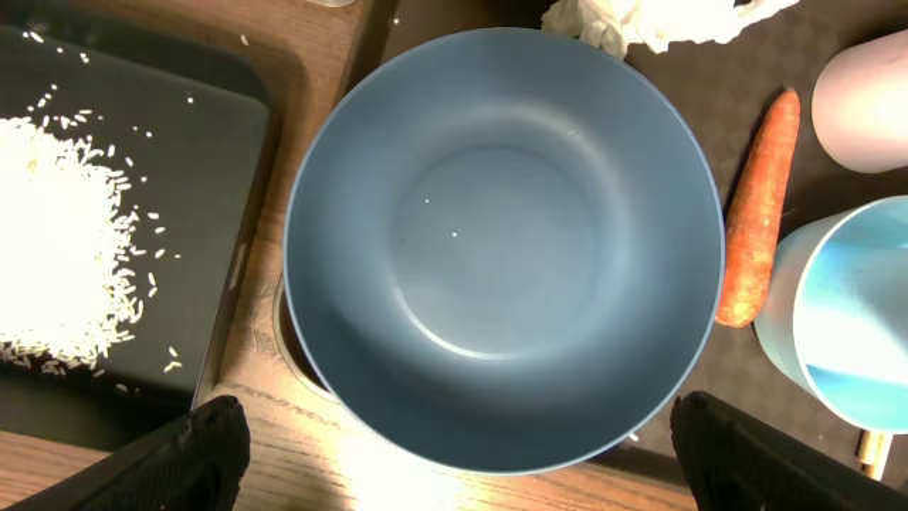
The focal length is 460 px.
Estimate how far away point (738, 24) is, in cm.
24.5
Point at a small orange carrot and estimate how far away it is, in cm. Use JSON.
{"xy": [755, 215], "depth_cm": 24.3}
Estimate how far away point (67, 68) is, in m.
0.231
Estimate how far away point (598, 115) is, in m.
0.233
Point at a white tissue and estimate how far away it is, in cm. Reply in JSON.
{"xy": [613, 23], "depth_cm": 23.5}
